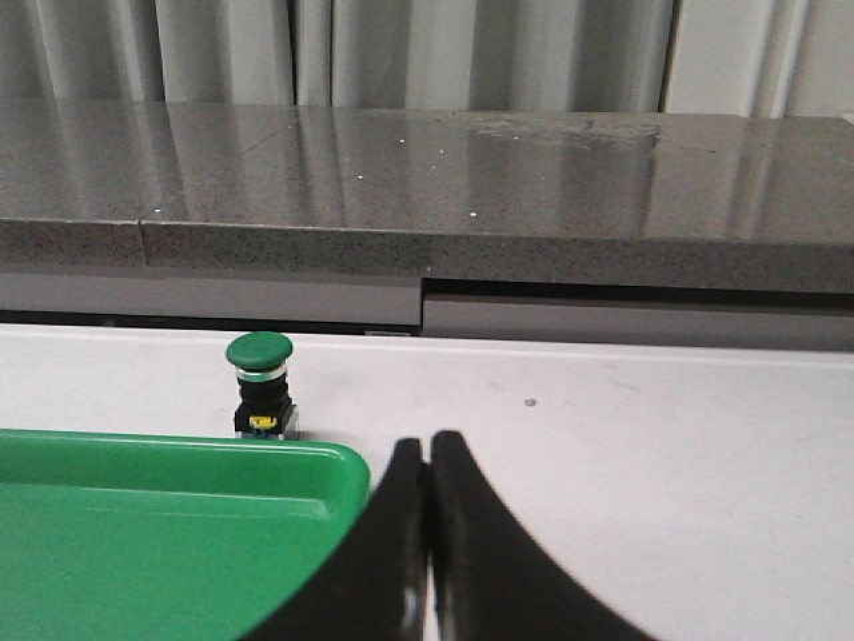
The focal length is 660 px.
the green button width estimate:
3.6 centimeters
